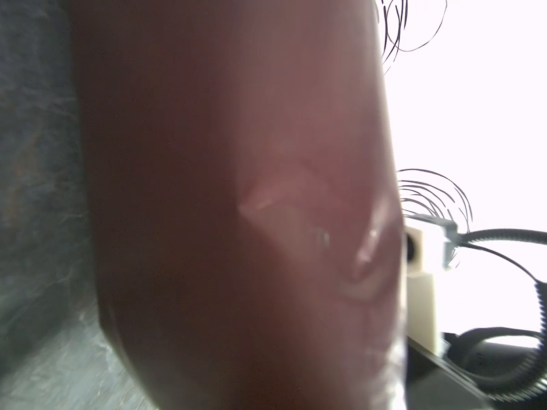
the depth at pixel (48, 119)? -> 7 centimetres
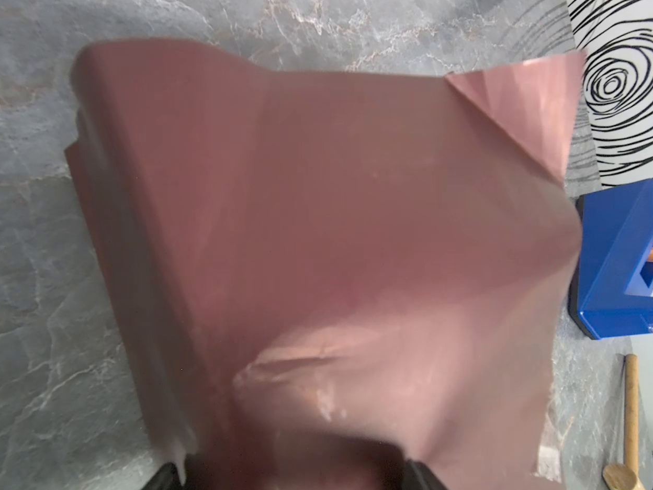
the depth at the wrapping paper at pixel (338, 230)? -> 9 centimetres
